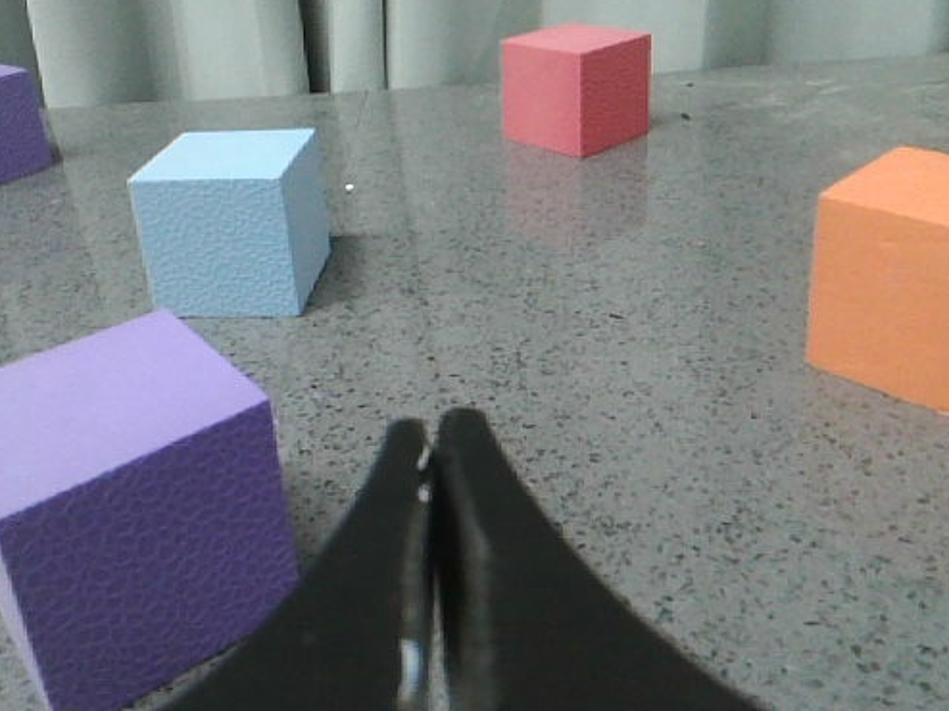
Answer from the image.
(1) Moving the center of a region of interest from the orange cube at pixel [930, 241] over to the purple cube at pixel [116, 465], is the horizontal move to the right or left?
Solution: Left.
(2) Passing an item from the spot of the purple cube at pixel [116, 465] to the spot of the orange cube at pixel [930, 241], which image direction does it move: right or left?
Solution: Right.
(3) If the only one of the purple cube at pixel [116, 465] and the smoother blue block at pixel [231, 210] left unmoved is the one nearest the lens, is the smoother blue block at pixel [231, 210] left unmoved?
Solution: No.
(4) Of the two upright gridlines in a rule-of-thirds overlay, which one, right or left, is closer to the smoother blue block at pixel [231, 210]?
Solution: Left.
